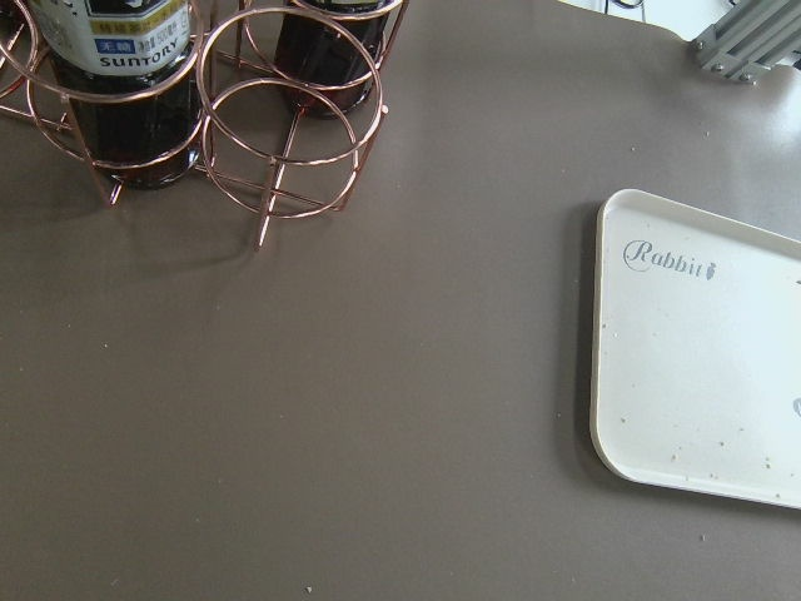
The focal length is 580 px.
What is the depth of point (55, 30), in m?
0.24
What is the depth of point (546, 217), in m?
0.44
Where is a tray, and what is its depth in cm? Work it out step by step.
Position in the image: (696, 344)
Endpoints: (694, 490), (703, 212)
Apparent size = sqrt((703 - 694)**2 + (490 - 212)**2) = 278 px
Actual size ~ 22.0 cm
Depth = focal length * actual size / apparent size = 580 * 22.0 / 278 = 45.9 cm
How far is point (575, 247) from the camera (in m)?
0.44
